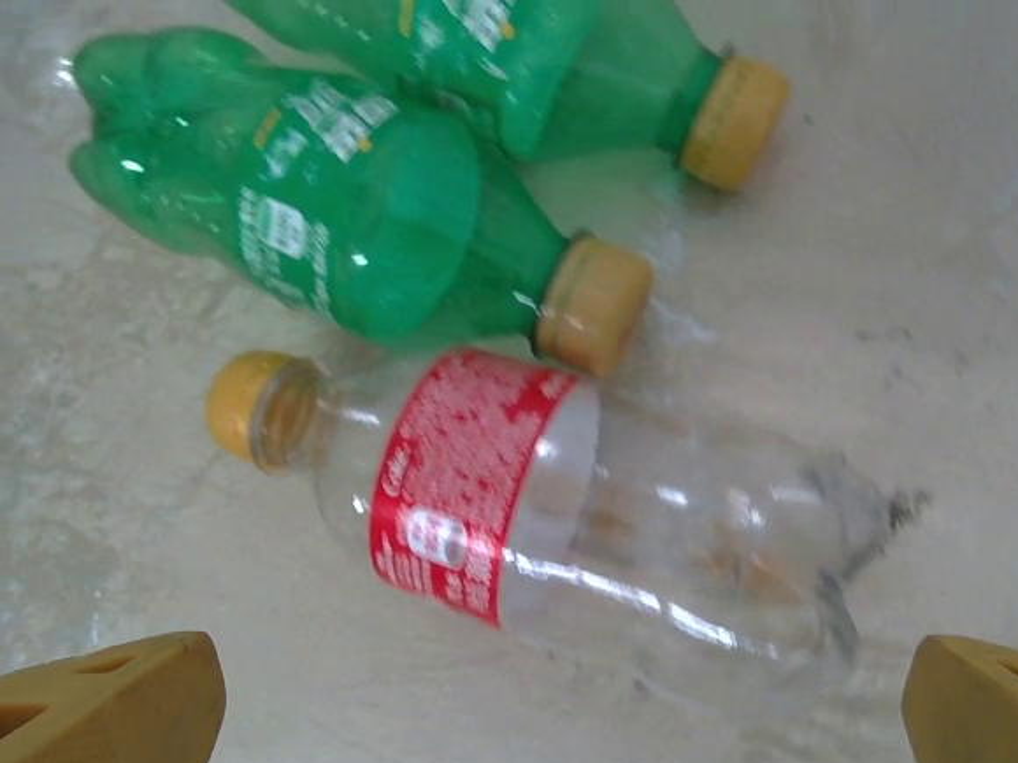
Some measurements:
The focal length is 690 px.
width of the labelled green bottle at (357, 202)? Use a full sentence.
Edge to edge, the labelled green bottle at (357, 202) spans 5 centimeters.

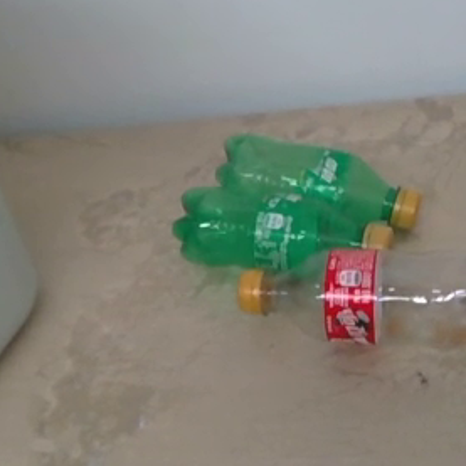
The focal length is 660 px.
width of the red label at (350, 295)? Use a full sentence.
Edge to edge, the red label at (350, 295) spans 3 centimeters.

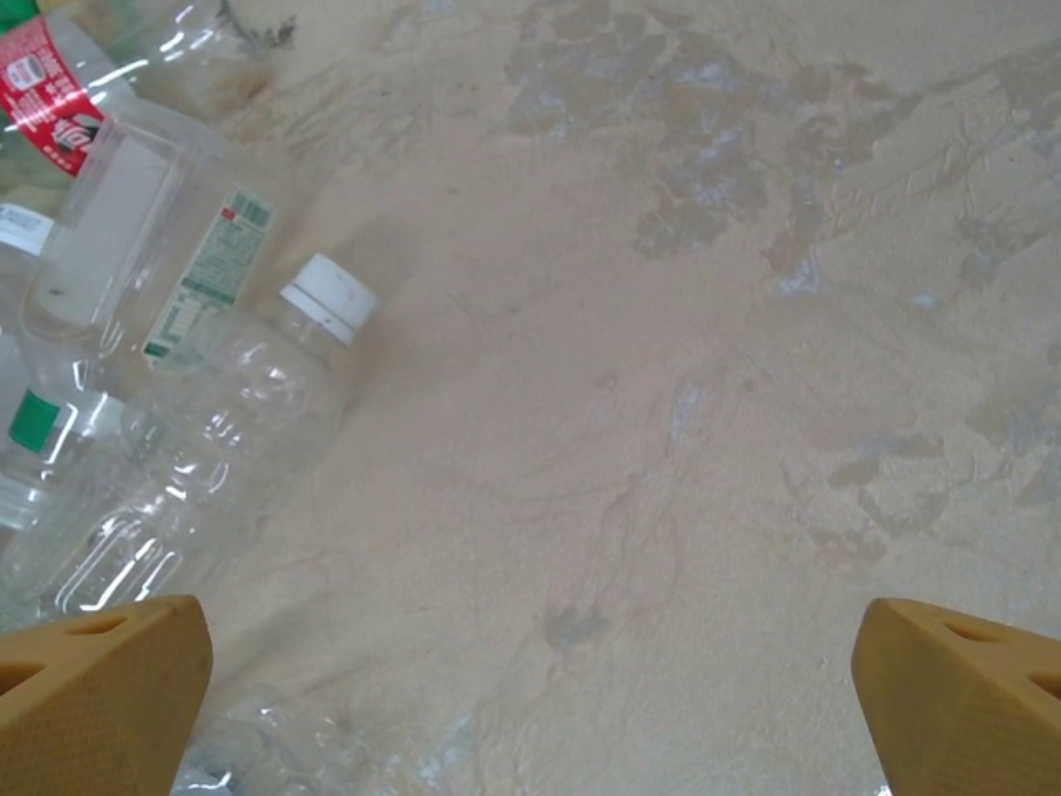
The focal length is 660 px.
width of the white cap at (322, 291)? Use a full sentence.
Edge to edge, the white cap at (322, 291) spans 2 centimeters.

